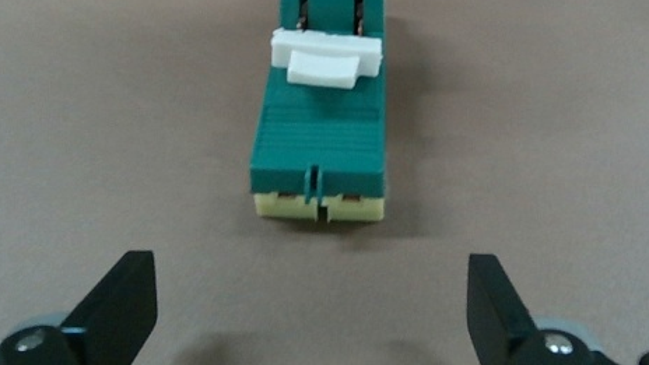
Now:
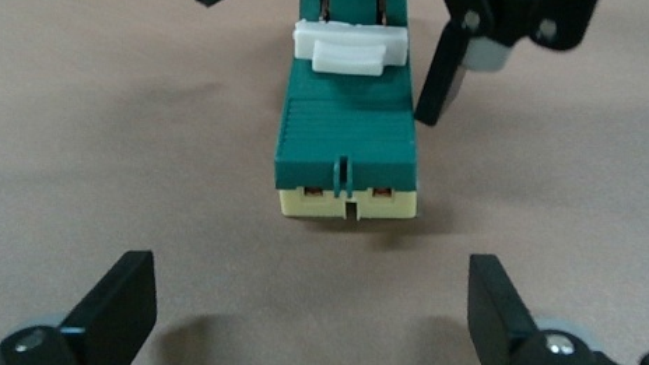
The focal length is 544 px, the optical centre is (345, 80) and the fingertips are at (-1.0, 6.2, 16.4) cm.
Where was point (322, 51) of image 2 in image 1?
[297, 62]
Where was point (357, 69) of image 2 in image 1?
[330, 81]
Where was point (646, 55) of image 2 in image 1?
[616, 61]
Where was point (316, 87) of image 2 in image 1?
[292, 94]
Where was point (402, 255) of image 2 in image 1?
[370, 257]
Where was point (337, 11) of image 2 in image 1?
[315, 18]
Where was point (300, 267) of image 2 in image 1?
[273, 267]
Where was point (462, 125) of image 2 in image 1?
[431, 130]
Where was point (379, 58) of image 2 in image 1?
[352, 70]
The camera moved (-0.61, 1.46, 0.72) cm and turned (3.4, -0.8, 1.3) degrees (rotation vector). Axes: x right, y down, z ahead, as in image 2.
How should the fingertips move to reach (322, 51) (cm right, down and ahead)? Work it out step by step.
Same point in image 1: (297, 62)
Lens distortion: small
Without the rotation = (297, 62) rotated by (-3.4, 0.8, -1.3) degrees = (305, 95)
Parallax in y = 95 − 51 = 44 px
Pixels from centre = 95 − 80 = 15 px
Depth = (focal length × move down − pixels from centre × move ahead) ÷ parallax = (544 × 1.46 − 15 × 0.72) ÷ 44 = (794.24 − 10.8) ÷ 44 = 783.44 ÷ 44 = 17.8 cm
Right of the camera = (x − centre x) × depth ÷ focal length = (322 − 345) × 17.8 ÷ 544 = -0.8 cm
Down from the camera = (y − centre y) × depth ÷ focal length = (51 − 80) × 17.8 ÷ 544 = -0.9 cm
Offset = (right, down, depth) − fingertips = (-0.8, -0.9, 17.8) − (-1.0, 6.2, 16.4) = (0.2, -7.1, 1.4) cm
Between the fingers? no
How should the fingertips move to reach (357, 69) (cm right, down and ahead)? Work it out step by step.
Same point in image 1: (330, 81)
Lens distortion: small
Without the rotation = (330, 81) rotated by (-3.4, 0.8, -1.3) degrees = (338, 114)
Parallax in y = 114 − 69 = 45 px
Pixels from centre = 114 − 80 = 34 px
Depth = (focal length × move down − pixels from centre × move ahead) ÷ parallax = (544 × 1.46 − 34 × 0.72) ÷ 45 = (794.24 − 24.48) ÷ 45 = 769.76 ÷ 45 = 17.1 cm
Right of the camera = (x − centre x) × depth ÷ focal length = (357 − 345) × 17.1 ÷ 544 = 0.4 cm
Down from the camera = (y − centre y) × depth ÷ focal length = (69 − 80) × 17.1 ÷ 544 = -0.3 cm
Offset = (right, down, depth) − fingertips = (0.4, -0.3, 17.1) − (-1.0, 6.2, 16.4) = (1.4, -6.5, 0.7) cm
Between the fingers? no
